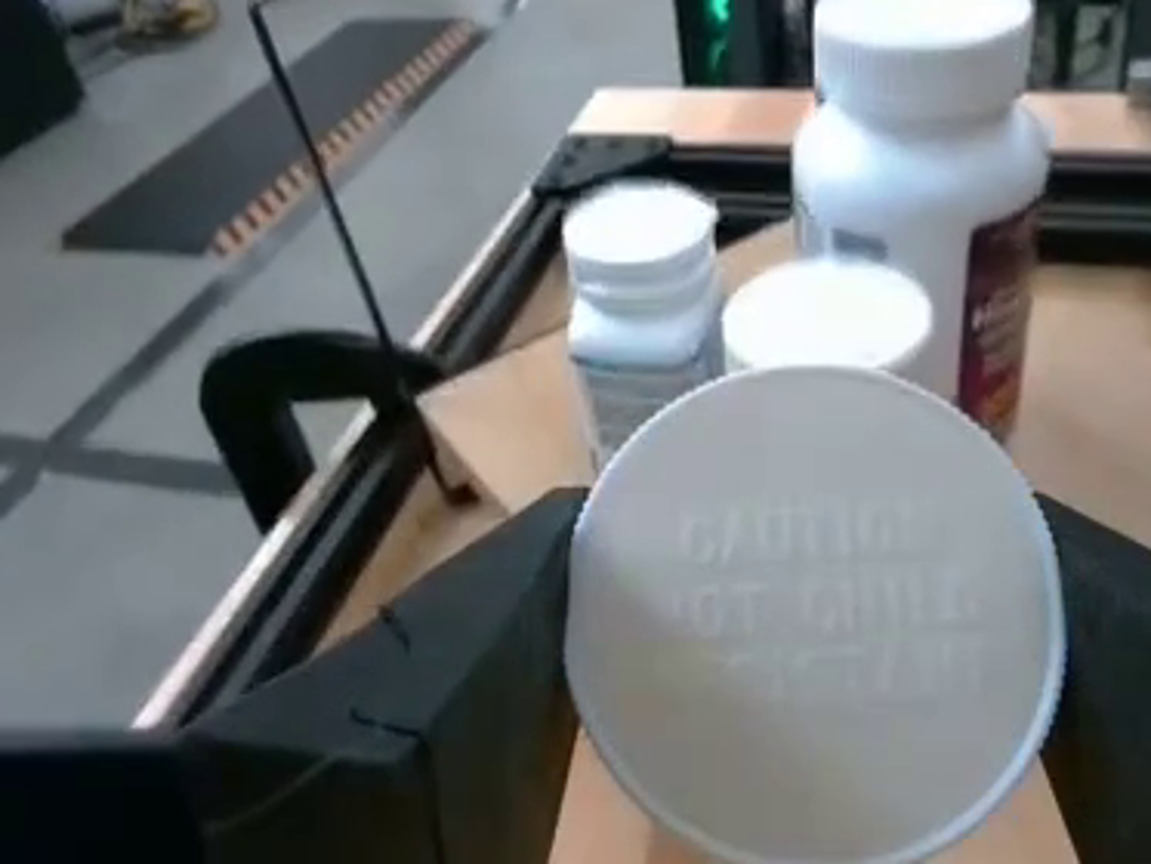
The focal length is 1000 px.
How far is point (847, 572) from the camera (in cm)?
9.0
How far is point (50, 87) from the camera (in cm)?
282.6
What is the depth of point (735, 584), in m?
0.090
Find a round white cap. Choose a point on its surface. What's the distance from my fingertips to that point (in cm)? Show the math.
Where the fingertips would meet: pixel (815, 539), depth ≈ 11.0 cm
Round white cap: pixel (828, 310), depth ≈ 20.7 cm
Ahead = object depth - fingertip depth = 20.7 - 11.0 = 9.7 cm
Right of the fingertips ≈ 1.2 cm
Down from the fingertips ≈ -3.0 cm
Total distance = sqrt(ahead^2 + right^2 + down^2) = sqrt(9.7^2 + 1.2^2 + (-3.0)^2) = 10.2 cm
